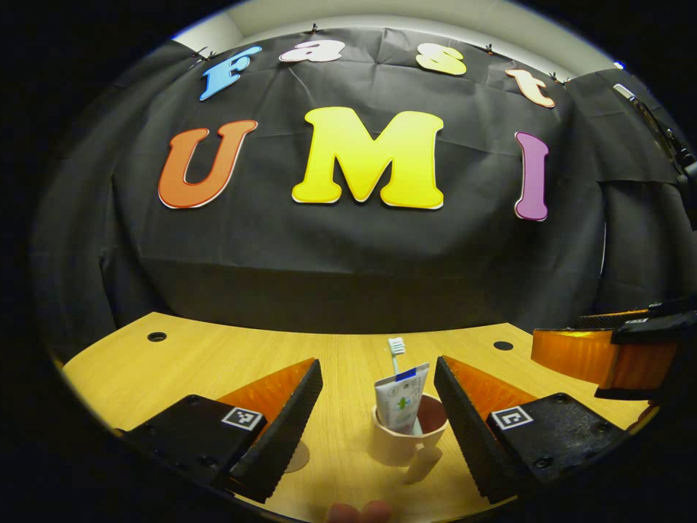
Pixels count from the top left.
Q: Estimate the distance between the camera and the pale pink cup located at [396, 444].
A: 14.3 centimetres.
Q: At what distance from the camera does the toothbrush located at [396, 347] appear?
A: 23.1 centimetres.
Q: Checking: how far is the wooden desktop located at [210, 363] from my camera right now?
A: 33.7 centimetres.
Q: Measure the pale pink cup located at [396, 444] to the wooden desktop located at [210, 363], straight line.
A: 35.7 centimetres.
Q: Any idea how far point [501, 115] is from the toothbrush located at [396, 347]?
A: 76.4 centimetres.
